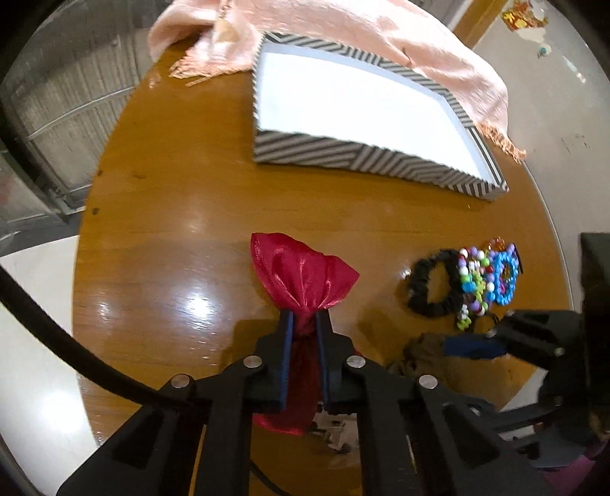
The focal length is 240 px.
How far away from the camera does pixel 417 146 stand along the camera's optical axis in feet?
0.771

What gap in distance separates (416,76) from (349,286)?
37.9 cm

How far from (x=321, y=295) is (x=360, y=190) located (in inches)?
4.19

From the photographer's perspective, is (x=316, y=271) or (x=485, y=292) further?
(x=485, y=292)

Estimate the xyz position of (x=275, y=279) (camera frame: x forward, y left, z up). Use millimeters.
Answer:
(124, 16, -12)

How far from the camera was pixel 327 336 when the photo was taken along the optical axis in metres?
0.095

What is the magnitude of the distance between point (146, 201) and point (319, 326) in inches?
5.99

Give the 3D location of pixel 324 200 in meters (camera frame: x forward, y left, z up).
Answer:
(0.179, -0.015, 0.044)

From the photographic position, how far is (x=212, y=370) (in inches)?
4.85

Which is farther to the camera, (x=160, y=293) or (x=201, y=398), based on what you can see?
(x=160, y=293)

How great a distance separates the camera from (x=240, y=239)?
154 millimetres

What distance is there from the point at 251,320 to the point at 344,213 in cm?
10.5

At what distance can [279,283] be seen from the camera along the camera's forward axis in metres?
0.124

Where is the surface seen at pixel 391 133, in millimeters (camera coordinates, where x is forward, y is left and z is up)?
(229, -99, 140)

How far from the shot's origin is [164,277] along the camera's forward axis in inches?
5.25

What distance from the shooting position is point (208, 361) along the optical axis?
0.408ft

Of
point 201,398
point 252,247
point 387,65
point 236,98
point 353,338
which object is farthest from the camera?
point 387,65

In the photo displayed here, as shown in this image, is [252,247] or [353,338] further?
[353,338]

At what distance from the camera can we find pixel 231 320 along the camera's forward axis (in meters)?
0.136

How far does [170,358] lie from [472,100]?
624mm

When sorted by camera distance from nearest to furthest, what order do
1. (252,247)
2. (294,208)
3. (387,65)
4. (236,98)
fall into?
(252,247) < (294,208) < (236,98) < (387,65)

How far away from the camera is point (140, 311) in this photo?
0.122 m

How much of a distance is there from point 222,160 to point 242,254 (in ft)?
0.269
